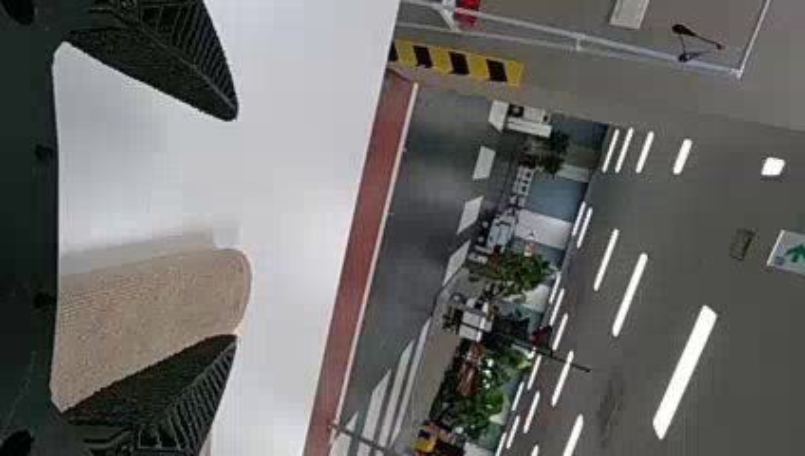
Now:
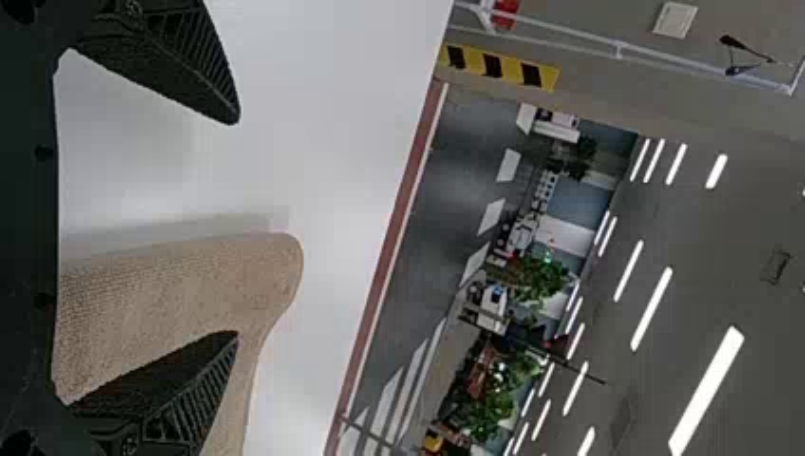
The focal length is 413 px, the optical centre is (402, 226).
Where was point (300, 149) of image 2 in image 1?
[248, 142]
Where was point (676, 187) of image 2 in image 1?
[646, 174]
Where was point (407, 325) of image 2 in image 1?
[392, 327]
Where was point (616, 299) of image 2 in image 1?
[596, 288]
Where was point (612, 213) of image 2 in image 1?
[587, 205]
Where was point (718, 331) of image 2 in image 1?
[692, 312]
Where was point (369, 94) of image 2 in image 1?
[318, 86]
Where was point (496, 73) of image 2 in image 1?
[463, 70]
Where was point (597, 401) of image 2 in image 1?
[583, 390]
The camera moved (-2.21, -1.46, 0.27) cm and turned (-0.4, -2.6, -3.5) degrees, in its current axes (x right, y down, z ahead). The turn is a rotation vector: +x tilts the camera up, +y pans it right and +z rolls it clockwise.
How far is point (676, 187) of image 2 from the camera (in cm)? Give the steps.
Match in image 1: (646, 174)
Lens distortion: small
Corrected for the turn = (646, 174) rotated by (0.4, 2.6, 3.5) degrees = (675, 186)
Disparity in x = 675 - 676 = -1 px, too small to triangulate
Depth by eye ≈ 681.8 cm
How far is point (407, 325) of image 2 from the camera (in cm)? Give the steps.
Match in image 1: (392, 327)
Lens distortion: small
Corrected for the turn = (392, 327) rotated by (0.4, 2.6, 3.5) degrees = (405, 324)
Disparity in x = 405 - 407 = -2 px, too small to triangulate
Depth by eye ≈ 457.6 cm
